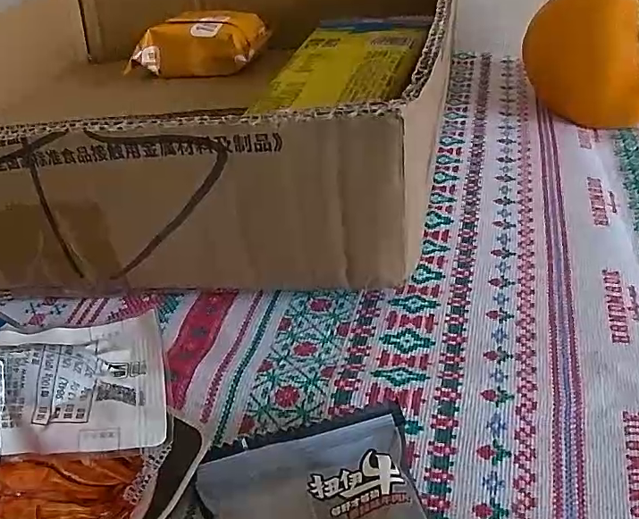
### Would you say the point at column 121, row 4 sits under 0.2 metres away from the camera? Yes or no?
no

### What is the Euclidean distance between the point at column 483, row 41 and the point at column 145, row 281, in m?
~0.292 metres

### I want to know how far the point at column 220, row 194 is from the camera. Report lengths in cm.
Maybe 19.6 centimetres.

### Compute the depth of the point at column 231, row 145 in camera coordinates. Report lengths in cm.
It's about 18.5 centimetres away.

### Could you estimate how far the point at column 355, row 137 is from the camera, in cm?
The depth is 17.8 centimetres.

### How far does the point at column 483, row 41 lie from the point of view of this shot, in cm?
Depth: 41.4 centimetres.

